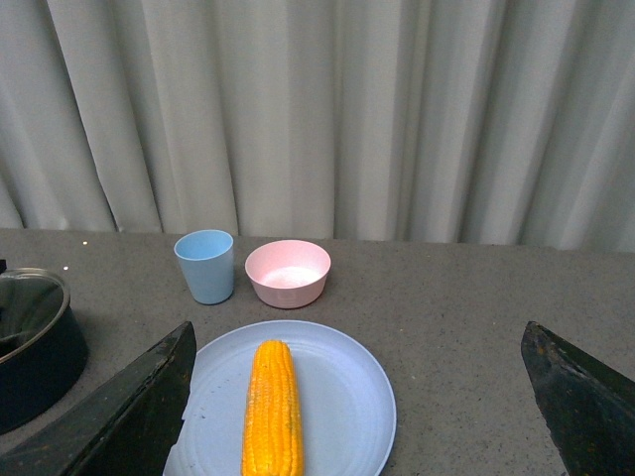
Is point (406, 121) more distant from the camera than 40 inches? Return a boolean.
false
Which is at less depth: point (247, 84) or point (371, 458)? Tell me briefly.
That's point (371, 458).
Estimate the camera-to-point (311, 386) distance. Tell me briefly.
About 16.6 inches.
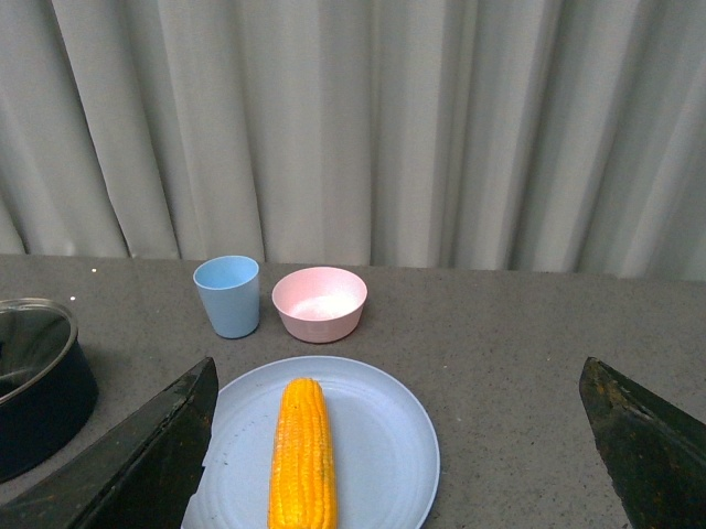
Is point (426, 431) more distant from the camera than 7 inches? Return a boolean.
true
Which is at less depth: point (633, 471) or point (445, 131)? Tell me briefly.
That's point (633, 471).
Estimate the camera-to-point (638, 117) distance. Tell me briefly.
About 23.3 inches.
